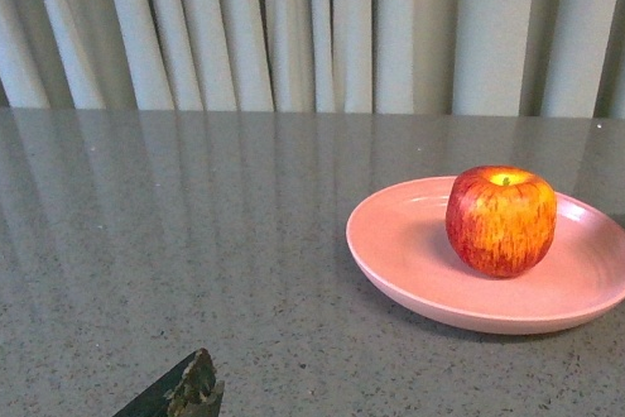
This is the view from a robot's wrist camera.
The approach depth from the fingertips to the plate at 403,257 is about 23 cm.
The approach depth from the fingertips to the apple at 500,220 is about 19 cm.
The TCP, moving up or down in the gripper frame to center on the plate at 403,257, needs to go 11 cm down.
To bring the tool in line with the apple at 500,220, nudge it right.
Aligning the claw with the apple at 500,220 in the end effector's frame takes 7 cm right and 7 cm down.
